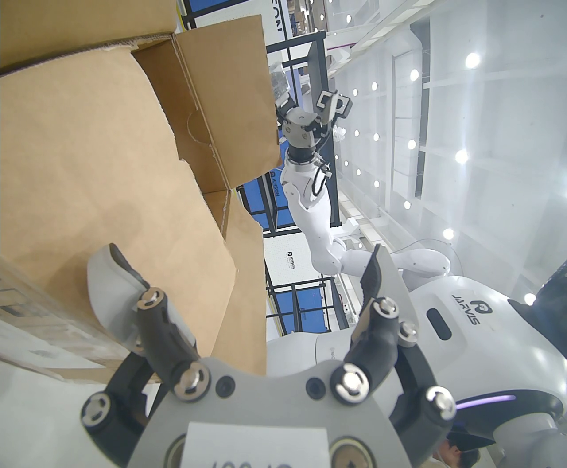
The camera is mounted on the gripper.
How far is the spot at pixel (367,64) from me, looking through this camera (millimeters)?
4584 millimeters
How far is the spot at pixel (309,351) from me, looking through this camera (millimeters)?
506 millimeters
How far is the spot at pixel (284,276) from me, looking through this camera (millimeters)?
3762 millimeters
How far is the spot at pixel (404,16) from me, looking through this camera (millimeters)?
3086 millimeters
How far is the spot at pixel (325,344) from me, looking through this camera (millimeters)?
509 millimeters
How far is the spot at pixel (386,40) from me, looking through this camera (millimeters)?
3887 millimeters
